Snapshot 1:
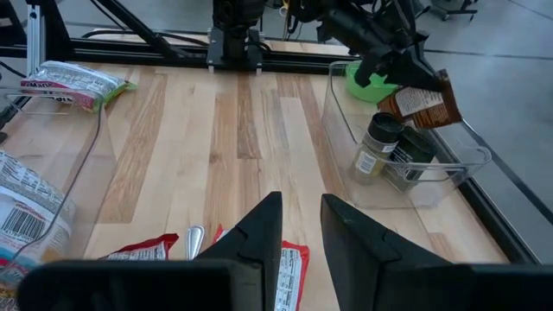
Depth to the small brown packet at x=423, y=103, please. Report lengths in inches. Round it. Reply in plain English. The range from the camera to the small brown packet at x=423, y=103 is 17 inches.
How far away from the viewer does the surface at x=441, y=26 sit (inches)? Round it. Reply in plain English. Measured from the camera, the surface at x=441, y=26 is 156 inches away.
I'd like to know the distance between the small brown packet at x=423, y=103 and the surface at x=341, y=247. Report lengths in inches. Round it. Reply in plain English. A straight line from the small brown packet at x=423, y=103 to the surface at x=341, y=247 would be 16 inches long.
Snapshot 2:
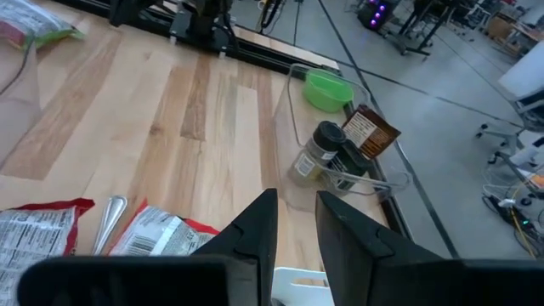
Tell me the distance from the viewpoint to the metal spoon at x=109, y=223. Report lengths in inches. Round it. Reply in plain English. The distance from the camera to the metal spoon at x=109, y=223 is 12 inches.
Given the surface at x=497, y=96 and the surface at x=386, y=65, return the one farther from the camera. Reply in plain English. Of the surface at x=497, y=96 and the surface at x=386, y=65, the more distant from the viewpoint is the surface at x=497, y=96.
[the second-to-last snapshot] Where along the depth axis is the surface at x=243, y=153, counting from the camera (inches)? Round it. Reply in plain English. The range from the camera to the surface at x=243, y=153 is 18 inches.
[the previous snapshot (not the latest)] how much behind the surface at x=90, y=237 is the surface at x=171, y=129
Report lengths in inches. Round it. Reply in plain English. The depth of the surface at x=171, y=129 minus the depth of the surface at x=90, y=237 comes out to 6 inches.
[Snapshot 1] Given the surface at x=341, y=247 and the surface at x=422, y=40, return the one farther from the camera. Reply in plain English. From the camera's viewpoint, the farther of the surface at x=341, y=247 and the surface at x=422, y=40 is the surface at x=422, y=40.
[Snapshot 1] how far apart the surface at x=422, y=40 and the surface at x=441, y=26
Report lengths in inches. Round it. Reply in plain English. A string stretched from the surface at x=422, y=40 to the surface at x=441, y=26 would measure 175 inches.
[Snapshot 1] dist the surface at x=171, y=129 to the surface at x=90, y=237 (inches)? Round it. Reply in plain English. Straight-line distance, the surface at x=171, y=129 to the surface at x=90, y=237: 8 inches.
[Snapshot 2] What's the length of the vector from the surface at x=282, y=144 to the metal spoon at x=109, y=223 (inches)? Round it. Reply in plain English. In the real scene, the surface at x=282, y=144 and the metal spoon at x=109, y=223 are separated by 12 inches, point to point.
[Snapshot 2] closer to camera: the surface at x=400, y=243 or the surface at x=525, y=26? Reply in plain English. Between the surface at x=400, y=243 and the surface at x=525, y=26, the one closer to the camera is the surface at x=400, y=243.
